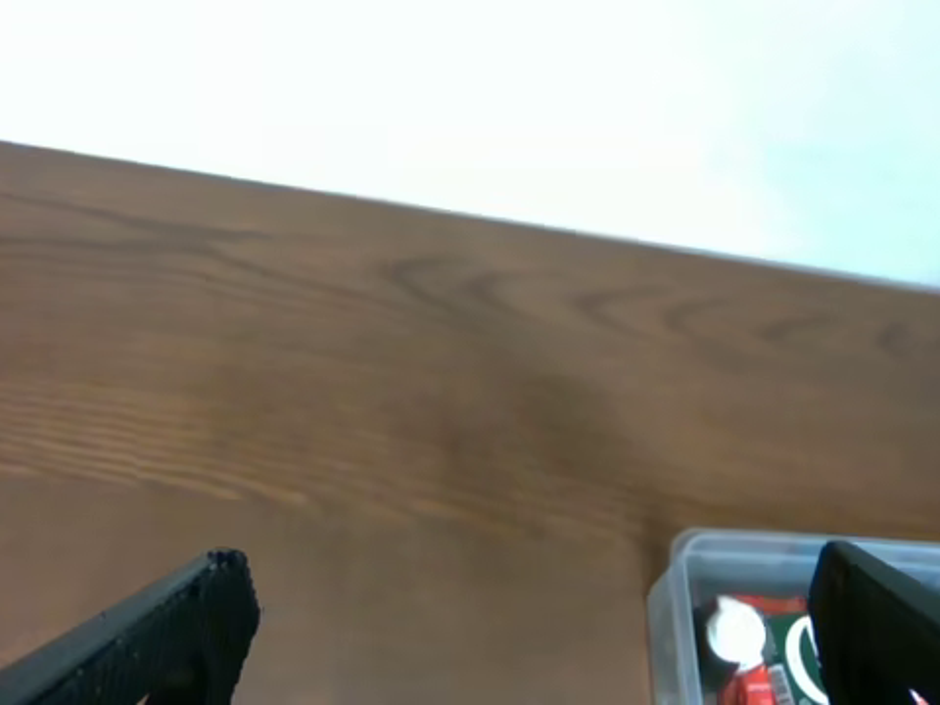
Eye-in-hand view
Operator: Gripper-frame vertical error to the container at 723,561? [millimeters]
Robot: 255 millimeters down
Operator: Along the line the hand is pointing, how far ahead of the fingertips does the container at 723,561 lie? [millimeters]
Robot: 267 millimeters
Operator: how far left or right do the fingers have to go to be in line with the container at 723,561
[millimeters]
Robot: 144 millimeters to the right
